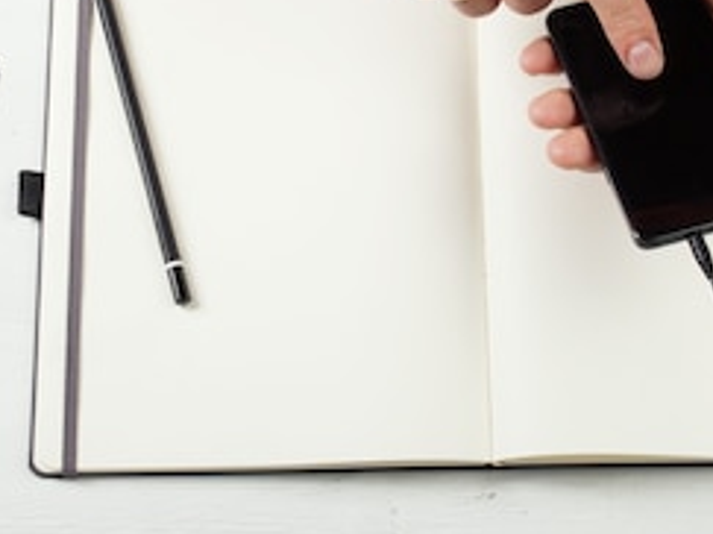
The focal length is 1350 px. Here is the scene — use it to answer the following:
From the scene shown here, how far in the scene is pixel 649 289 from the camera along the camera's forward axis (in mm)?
844

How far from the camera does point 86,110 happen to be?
902mm

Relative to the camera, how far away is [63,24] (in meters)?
0.92

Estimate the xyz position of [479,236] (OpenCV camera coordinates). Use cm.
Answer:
(8, -2, 87)

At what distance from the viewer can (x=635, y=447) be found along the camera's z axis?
32.1 inches

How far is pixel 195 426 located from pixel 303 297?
0.35 feet

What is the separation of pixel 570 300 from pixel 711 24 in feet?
0.61

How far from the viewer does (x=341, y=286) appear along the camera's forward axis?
0.86 meters

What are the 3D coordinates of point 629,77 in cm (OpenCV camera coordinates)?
(16, -11, 80)

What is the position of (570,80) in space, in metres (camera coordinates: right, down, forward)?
(0.13, -0.11, 0.80)

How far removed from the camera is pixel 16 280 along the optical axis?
2.91 ft

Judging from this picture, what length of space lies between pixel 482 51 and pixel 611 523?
315 mm

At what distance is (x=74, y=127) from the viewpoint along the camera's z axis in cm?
90

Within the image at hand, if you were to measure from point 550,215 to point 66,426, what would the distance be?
333mm

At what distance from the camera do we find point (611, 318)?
839 millimetres

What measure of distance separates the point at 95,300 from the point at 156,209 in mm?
70

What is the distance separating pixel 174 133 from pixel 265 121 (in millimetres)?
61

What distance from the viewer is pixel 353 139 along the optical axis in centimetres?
88
